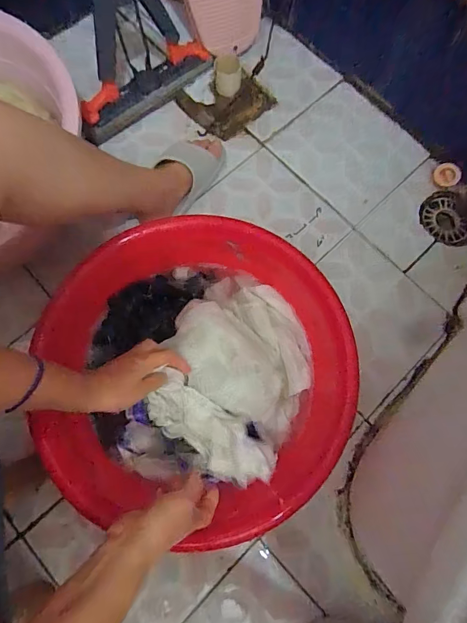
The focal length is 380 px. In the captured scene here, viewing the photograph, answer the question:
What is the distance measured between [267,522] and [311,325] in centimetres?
27.0

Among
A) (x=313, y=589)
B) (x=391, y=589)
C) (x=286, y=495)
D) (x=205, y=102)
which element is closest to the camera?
(x=286, y=495)

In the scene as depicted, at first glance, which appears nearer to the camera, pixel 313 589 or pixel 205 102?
pixel 313 589

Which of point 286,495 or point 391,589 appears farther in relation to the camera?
point 391,589

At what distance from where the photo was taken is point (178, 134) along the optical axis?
0.75 m

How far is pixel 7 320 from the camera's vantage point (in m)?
0.64

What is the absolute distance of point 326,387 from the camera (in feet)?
1.73

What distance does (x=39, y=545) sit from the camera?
560 mm

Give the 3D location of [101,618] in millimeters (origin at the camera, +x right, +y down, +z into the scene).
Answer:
(-99, 230, 287)

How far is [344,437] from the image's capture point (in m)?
0.47

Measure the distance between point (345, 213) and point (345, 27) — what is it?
373 millimetres

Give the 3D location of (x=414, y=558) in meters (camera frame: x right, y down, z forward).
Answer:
(0.246, 0.336, 0.507)

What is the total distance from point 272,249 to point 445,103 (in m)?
0.46

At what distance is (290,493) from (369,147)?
2.168 ft

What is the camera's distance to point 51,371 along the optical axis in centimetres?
37.6

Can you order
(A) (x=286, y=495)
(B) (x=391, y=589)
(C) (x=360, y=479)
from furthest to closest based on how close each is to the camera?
1. (C) (x=360, y=479)
2. (B) (x=391, y=589)
3. (A) (x=286, y=495)

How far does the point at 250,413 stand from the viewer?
1.713 ft

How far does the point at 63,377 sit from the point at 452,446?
1.809 feet

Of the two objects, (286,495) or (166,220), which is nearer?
(286,495)

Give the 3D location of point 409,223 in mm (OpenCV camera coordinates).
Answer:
(335, -168, 702)

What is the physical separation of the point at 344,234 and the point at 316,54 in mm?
419

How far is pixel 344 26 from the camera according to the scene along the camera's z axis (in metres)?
0.73

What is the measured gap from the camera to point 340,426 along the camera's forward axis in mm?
482
